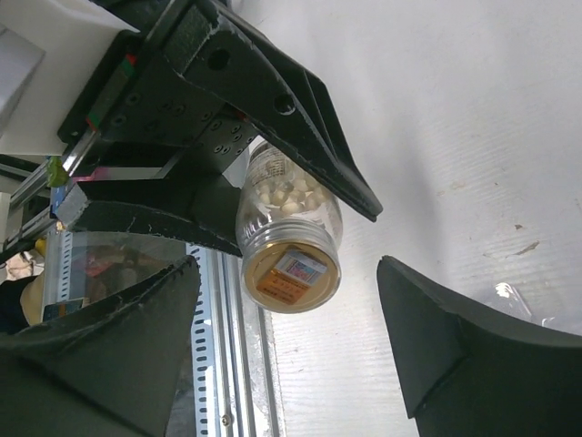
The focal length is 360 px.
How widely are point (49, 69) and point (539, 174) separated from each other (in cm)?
28.5

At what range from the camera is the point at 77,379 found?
0.209 feet

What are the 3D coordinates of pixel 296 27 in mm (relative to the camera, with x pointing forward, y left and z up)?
(418, -5, 229)

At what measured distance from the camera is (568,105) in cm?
24.5

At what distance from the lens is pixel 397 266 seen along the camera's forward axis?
12.8 centimetres

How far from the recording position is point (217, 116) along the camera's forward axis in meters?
0.162

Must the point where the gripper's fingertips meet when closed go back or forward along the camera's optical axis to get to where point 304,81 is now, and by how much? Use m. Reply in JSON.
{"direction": "forward", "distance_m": 0.019}

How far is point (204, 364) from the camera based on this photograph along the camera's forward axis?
40.5cm

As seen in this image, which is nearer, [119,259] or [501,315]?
[501,315]

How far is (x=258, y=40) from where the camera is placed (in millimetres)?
132

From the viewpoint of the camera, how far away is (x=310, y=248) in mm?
132

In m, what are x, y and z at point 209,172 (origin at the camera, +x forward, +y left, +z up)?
(0.203, 0.047, 0.028)

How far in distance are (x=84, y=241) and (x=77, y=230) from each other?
23.31 inches

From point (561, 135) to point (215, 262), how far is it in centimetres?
35.2

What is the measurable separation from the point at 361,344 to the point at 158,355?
229mm

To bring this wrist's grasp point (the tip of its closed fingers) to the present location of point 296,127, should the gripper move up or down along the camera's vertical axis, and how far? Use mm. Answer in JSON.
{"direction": "up", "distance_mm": 55}

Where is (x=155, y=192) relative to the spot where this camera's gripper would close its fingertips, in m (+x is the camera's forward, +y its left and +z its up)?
(0.010, 0.061, 0.030)

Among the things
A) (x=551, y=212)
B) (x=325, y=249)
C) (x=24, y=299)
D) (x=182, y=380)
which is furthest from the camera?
(x=24, y=299)

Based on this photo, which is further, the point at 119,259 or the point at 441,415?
the point at 119,259

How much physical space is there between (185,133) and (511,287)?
0.768 ft

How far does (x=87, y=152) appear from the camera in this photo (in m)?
0.134

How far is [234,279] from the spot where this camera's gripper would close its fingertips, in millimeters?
267

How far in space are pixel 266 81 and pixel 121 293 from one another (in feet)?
0.274

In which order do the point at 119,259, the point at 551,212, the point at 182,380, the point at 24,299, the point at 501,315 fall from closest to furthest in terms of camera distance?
1. the point at 501,315
2. the point at 551,212
3. the point at 182,380
4. the point at 119,259
5. the point at 24,299

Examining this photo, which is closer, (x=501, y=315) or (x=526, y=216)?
(x=501, y=315)

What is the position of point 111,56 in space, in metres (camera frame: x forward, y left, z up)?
(0.115, 0.059, 0.054)

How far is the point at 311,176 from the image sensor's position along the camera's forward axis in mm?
163
